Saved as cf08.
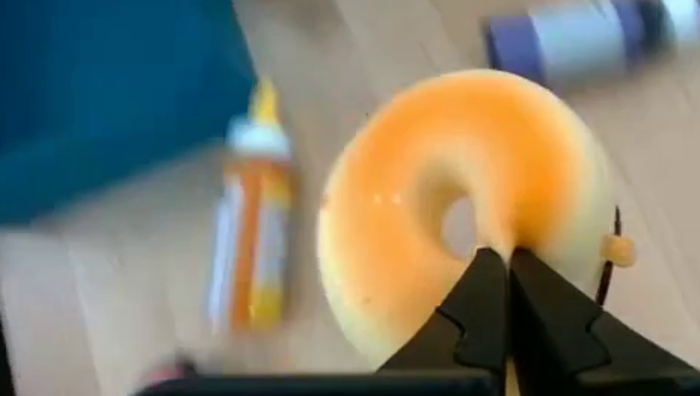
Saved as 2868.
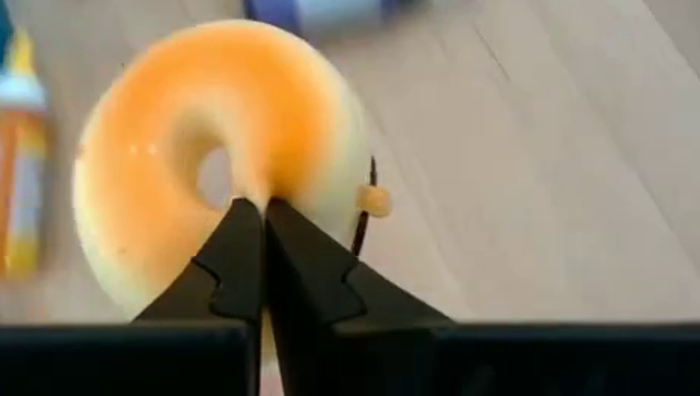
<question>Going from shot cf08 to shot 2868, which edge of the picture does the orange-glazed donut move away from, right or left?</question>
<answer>Right.</answer>
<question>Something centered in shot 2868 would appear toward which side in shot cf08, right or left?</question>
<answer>Right.</answer>
